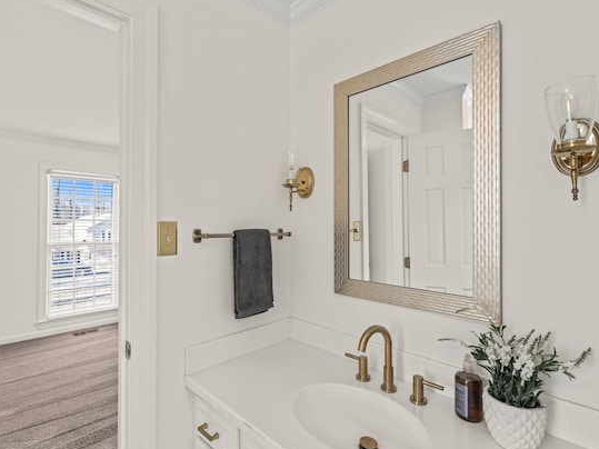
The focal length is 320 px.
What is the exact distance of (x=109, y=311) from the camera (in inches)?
173

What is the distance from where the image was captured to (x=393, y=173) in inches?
51.6

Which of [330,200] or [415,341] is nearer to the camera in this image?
[415,341]

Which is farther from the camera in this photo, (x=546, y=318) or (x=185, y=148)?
(x=185, y=148)

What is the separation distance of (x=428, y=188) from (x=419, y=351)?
60cm

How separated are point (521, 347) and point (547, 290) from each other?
185 millimetres

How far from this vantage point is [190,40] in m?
1.28

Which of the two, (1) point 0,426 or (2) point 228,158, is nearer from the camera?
(2) point 228,158

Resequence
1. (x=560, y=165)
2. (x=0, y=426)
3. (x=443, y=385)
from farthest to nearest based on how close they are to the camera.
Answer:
(x=0, y=426) → (x=443, y=385) → (x=560, y=165)

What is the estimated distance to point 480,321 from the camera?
1.08m

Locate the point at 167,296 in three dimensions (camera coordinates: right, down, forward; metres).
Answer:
(-0.51, 0.27, 1.20)

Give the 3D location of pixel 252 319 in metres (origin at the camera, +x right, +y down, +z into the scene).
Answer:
(-0.22, 0.45, 1.51)

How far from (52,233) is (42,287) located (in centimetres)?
66

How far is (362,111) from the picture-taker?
141cm

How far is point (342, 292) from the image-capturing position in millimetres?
1456

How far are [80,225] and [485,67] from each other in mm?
4705

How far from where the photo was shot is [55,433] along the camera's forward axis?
80.1 inches

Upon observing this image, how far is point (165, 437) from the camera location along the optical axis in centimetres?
119

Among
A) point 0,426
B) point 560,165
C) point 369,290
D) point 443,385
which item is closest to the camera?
point 560,165

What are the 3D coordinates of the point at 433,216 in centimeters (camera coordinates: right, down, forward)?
(49, -3, 121)

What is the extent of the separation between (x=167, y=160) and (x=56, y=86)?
2.01m

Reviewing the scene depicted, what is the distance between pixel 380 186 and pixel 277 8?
106 centimetres

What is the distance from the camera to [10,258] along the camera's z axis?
11.6ft
